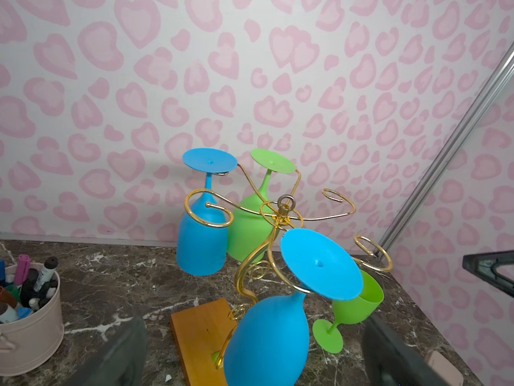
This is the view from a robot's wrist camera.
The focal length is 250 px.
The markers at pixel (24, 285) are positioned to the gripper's left.
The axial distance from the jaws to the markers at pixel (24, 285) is 7.6 in.
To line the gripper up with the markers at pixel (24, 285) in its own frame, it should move 12.9 in left and 7.4 in down.
